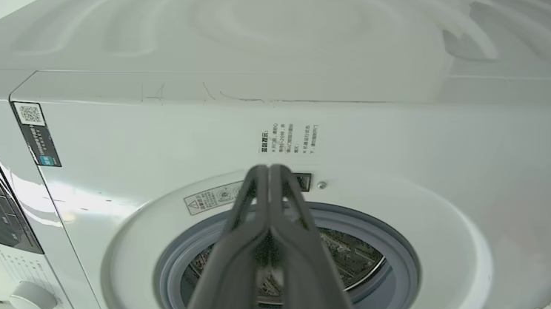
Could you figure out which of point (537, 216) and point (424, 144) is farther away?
Point (537, 216)
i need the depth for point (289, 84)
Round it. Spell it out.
Thirty-two centimetres
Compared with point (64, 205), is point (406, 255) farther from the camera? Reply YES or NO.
YES
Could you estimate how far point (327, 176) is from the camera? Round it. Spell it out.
Thirty-six centimetres
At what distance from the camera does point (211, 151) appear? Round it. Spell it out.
Thirty-two centimetres
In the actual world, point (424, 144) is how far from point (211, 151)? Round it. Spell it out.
Nineteen centimetres
